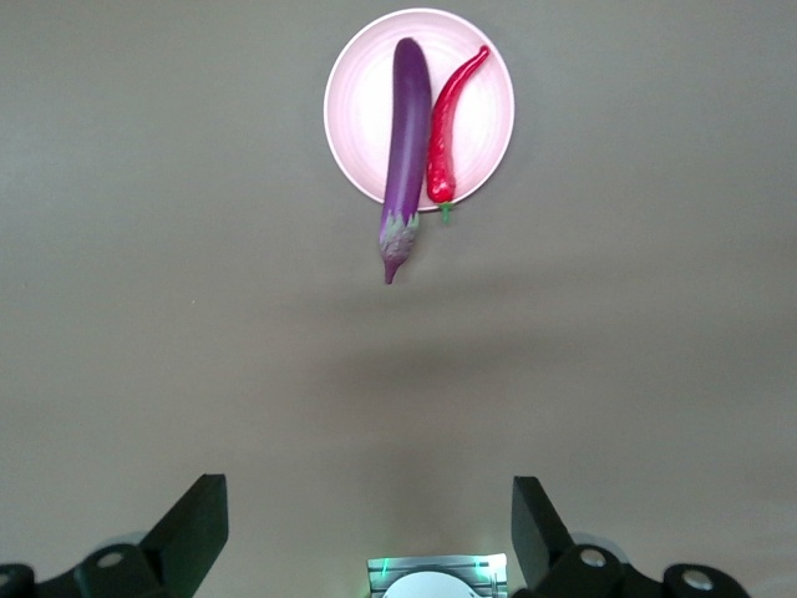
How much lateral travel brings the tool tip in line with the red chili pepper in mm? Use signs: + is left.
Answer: -51
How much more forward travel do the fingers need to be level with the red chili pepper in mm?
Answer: 356
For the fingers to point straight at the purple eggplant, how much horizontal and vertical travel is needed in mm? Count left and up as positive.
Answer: [-19, 205]
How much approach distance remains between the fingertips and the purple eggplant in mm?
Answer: 332
